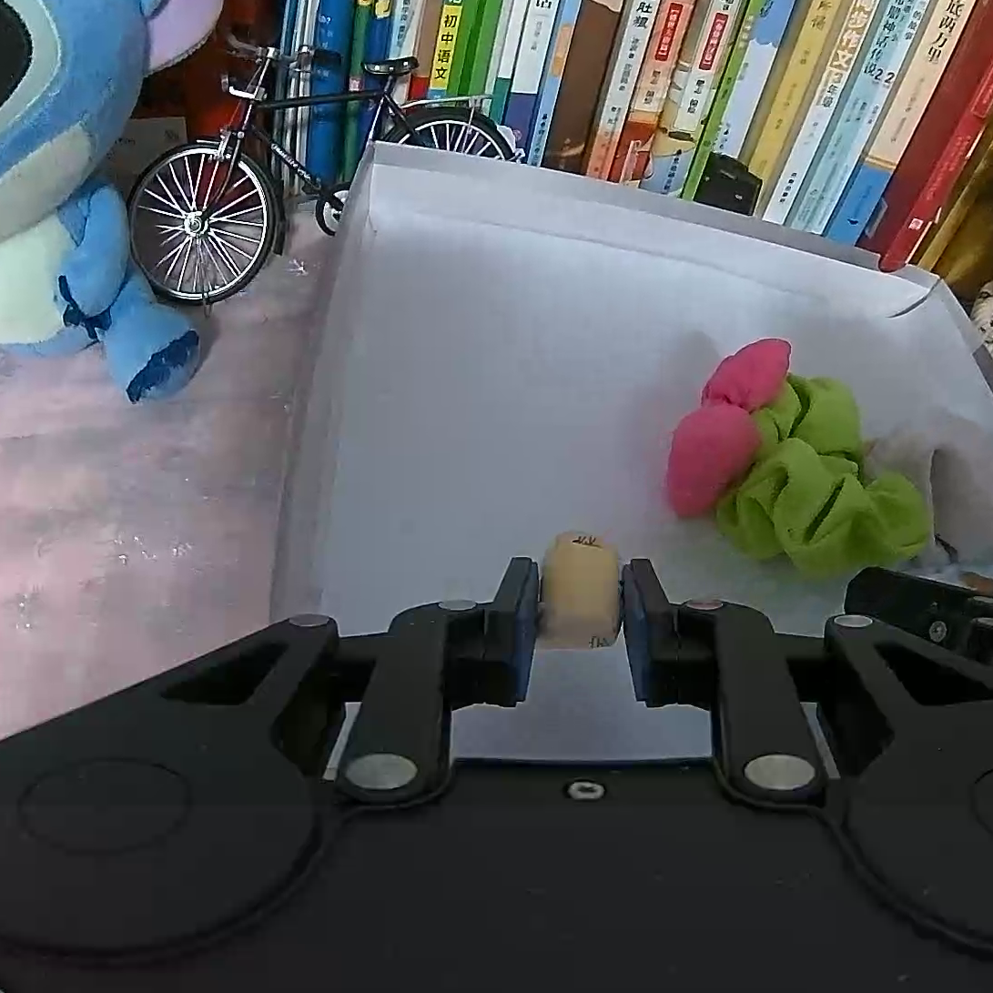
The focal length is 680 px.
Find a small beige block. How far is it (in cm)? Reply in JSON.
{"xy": [581, 589], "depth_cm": 13.0}
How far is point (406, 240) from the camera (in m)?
0.258
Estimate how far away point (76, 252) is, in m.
0.176
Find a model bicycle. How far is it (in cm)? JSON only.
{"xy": [271, 175], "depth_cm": 24.7}
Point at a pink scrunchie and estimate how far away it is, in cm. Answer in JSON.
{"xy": [726, 430], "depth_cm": 19.9}
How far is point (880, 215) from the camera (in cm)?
37.7
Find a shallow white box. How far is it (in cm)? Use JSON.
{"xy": [553, 348], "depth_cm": 24.9}
